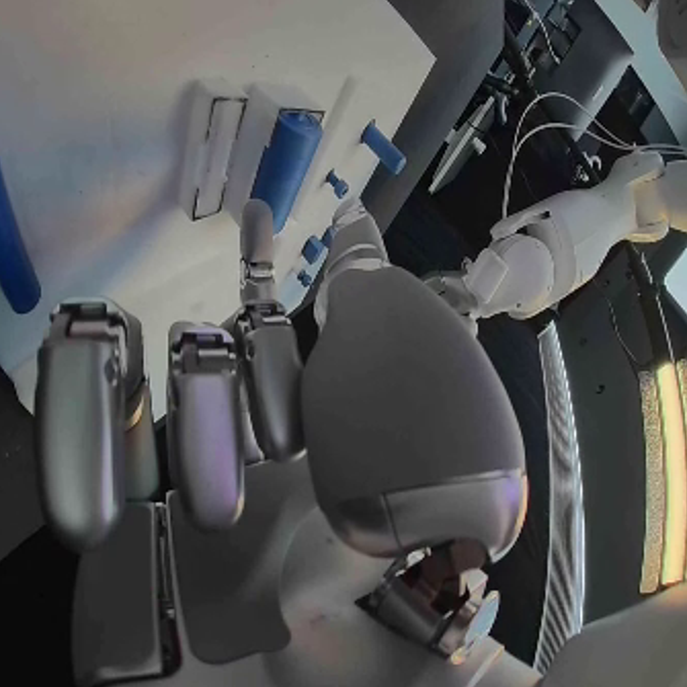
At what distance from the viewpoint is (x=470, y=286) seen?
0.324 m

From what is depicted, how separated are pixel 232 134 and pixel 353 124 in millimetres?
127

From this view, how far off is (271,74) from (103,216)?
9.7 cm

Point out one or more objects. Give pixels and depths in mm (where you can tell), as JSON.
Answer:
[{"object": "loose blue rod", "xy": [1, 232]}, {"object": "cylinder", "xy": [281, 167], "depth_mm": 126}]

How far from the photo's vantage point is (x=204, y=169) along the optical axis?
10.2 cm

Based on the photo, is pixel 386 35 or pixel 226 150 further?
pixel 386 35

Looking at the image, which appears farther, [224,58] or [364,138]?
[364,138]

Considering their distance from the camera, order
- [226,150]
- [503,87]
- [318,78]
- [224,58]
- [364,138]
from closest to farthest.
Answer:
[224,58], [226,150], [318,78], [364,138], [503,87]

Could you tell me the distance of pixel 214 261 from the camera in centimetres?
18.1

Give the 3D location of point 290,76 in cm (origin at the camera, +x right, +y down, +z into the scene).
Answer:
(-2.5, -11.2, 11.5)

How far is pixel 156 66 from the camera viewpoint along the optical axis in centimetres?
6.1

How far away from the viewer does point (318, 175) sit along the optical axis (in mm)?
206

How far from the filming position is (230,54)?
81mm

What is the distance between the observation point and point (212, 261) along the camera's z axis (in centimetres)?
17.9

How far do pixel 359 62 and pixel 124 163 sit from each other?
0.158 m

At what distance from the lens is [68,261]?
79 mm

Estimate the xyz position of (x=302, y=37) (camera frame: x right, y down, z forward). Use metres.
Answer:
(-0.017, -0.121, 0.101)

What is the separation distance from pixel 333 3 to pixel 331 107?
66mm
